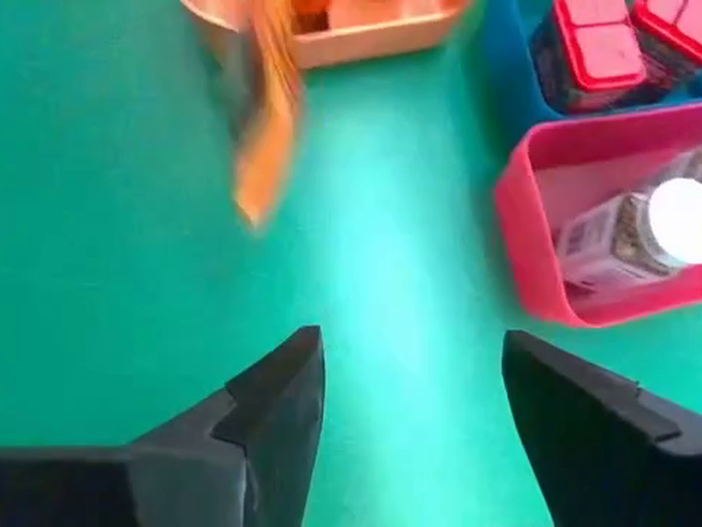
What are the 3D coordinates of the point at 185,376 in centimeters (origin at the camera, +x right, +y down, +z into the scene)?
(-10.8, 7.4, 31.2)

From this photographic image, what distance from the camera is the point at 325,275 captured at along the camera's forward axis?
0.332m

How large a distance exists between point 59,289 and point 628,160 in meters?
0.429

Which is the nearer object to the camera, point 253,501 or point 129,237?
point 253,501

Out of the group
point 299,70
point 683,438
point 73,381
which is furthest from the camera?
point 299,70

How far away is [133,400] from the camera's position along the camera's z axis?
0.306 m

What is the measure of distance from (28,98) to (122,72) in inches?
2.53

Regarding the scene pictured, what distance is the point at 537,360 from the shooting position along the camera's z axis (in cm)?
8.4

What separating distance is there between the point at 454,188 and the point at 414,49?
0.367 ft

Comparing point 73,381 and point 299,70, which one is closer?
point 73,381

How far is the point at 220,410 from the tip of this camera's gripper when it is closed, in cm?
5.4

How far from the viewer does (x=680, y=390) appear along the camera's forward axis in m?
0.339

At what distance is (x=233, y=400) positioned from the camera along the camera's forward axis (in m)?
0.069

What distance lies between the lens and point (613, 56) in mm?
286

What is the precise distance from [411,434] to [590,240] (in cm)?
17.4

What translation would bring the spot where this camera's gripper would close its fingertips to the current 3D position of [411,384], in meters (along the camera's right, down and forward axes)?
(0.026, 0.065, 0.216)

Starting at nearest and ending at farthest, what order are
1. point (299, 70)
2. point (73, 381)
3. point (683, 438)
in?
point (683, 438) < point (73, 381) < point (299, 70)

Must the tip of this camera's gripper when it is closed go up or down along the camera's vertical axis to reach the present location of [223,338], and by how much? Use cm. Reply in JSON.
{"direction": "down", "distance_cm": 3.1}

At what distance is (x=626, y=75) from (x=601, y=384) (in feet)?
0.938

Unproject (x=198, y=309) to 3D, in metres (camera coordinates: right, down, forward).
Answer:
(-0.102, 0.031, 0.319)

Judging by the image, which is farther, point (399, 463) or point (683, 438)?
point (399, 463)

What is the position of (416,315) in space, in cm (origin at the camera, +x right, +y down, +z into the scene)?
(4.7, 3.7, 33.3)

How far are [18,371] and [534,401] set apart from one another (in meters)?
0.329

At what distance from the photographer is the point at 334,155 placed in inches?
13.71

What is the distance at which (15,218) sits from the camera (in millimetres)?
319

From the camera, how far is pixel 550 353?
0.085 metres

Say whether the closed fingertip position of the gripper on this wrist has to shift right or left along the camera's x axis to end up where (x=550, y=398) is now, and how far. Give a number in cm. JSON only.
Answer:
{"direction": "right", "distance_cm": 1.9}
